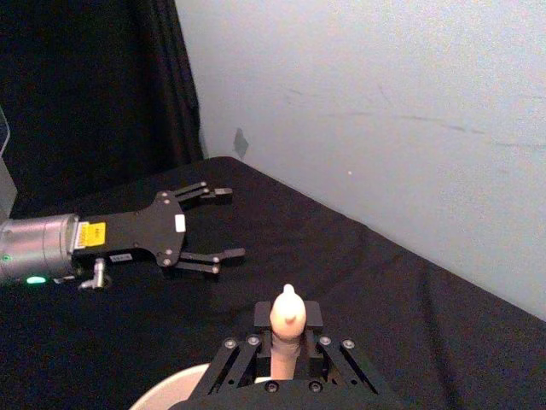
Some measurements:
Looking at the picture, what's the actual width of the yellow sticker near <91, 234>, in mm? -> 24mm
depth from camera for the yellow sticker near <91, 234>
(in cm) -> 30.0cm
